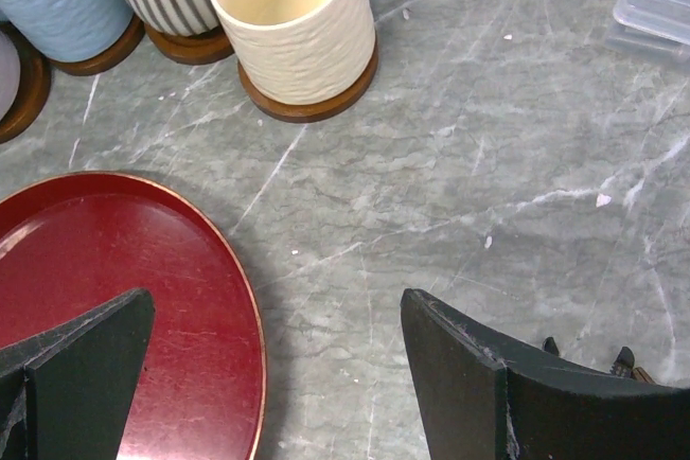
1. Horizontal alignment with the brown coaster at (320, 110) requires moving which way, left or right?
It's right for the brown coaster at (320, 110).
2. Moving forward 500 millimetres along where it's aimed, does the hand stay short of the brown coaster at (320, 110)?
No
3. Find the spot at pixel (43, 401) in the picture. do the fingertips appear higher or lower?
In the picture, the fingertips appear higher than the spot at pixel (43, 401).
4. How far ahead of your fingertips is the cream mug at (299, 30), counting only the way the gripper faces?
About 183 millimetres, forward only.
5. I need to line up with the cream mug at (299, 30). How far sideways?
Probably 8 millimetres right.
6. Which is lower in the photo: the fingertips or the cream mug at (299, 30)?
The fingertips are lower in the photo.
